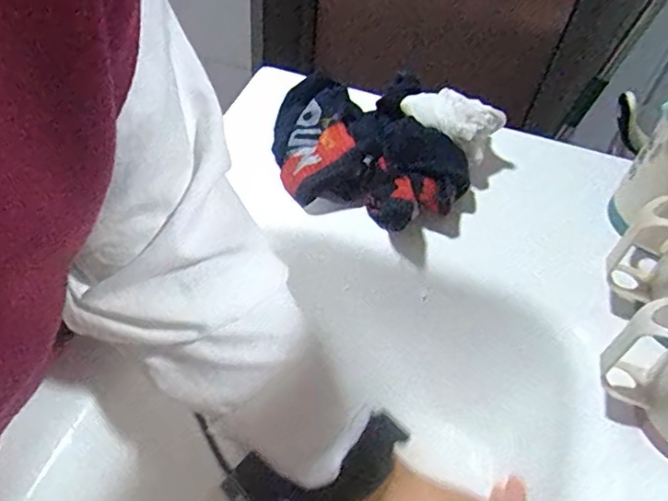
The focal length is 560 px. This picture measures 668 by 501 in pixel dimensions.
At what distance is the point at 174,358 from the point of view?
29.0cm

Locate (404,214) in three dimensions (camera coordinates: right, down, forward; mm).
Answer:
(50, -26, 432)

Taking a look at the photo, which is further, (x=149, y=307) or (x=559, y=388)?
(x=559, y=388)

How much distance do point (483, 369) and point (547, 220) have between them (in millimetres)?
127

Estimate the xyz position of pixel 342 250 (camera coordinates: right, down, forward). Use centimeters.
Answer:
(0.4, 0.1, 46.1)

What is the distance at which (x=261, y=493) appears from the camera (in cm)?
30.2

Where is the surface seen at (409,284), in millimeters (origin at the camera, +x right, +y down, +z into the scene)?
(57, 28, 453)

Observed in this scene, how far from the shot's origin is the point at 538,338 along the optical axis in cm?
42.9

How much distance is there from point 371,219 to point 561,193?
0.16 metres

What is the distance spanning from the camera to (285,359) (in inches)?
11.26

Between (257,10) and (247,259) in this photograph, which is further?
(257,10)

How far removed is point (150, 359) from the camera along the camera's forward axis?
0.29 meters

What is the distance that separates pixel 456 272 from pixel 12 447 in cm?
33.4

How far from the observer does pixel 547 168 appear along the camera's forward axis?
506 millimetres

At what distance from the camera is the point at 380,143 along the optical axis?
1.527 ft

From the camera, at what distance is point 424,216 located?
44.7 cm

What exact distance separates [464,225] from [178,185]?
267 mm

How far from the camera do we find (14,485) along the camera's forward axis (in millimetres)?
317

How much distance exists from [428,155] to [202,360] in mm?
250

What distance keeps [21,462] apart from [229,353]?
164 mm

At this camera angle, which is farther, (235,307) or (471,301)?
(471,301)

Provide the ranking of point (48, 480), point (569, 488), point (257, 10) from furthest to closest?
point (257, 10) > point (569, 488) > point (48, 480)

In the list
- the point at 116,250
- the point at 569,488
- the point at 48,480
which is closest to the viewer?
the point at 116,250
